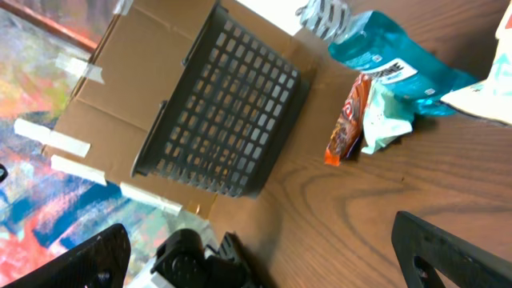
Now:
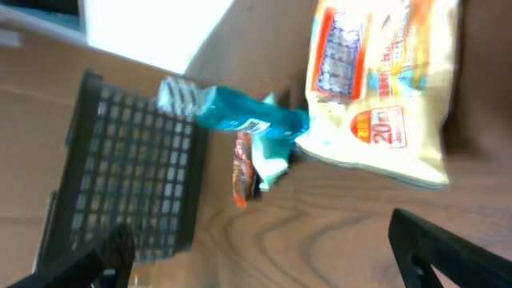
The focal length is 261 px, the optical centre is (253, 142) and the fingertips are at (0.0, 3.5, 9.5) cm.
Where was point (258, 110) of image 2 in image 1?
[410, 52]
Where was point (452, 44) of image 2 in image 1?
out of view
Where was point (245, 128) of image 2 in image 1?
[382, 71]
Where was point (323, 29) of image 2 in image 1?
out of view
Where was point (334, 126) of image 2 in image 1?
out of view
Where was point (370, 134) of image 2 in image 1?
out of view
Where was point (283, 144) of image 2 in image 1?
[408, 109]
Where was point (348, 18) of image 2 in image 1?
out of view
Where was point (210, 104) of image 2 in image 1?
[360, 29]
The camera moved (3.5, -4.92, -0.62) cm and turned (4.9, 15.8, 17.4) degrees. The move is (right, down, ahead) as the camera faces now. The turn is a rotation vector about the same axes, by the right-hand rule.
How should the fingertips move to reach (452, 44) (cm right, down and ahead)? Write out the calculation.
In image 1: out of view, so can't triangulate
Depth by eye ≈ 17.1 cm
Right of the camera ≈ 13.2 cm
Down from the camera ≈ -6.6 cm
Offset = (right, down, depth) - fingertips = (13.2, -6.6, 17.1) - (0.0, 3.5, 9.5) = (13.2, -10.1, 7.6) cm
Is that point where the fingertips would close? no
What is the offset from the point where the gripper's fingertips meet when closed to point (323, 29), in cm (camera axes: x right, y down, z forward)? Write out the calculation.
In image 1: out of view, so can't triangulate
Depth by eye ≈ 21.0 cm
Right of the camera = (x - centre x) * depth / focal length = (323 - 253) * 21.0 / 261 = 5.6 cm
Down from the camera = (y - centre y) * depth / focal length = (29 - 142) * 21.0 / 261 = -9.1 cm
Offset = (right, down, depth) - fingertips = (5.6, -9.1, 21.0) - (0.0, 3.5, 9.5) = (5.6, -12.6, 11.5) cm
Is that point where the fingertips would close? no
